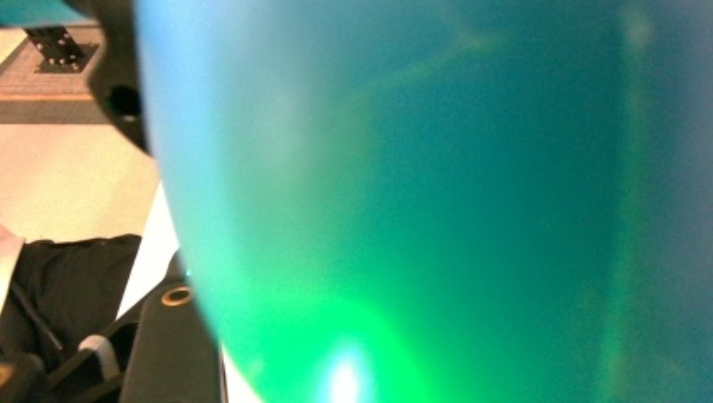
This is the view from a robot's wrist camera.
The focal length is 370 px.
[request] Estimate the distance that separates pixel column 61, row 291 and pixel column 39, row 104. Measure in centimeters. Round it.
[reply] 130
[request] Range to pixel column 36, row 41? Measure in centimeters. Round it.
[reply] 130
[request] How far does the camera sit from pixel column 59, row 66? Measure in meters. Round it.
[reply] 1.35
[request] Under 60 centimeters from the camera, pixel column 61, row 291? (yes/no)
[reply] yes
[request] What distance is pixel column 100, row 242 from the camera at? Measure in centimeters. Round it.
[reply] 38
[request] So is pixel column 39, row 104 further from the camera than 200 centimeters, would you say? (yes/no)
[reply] no
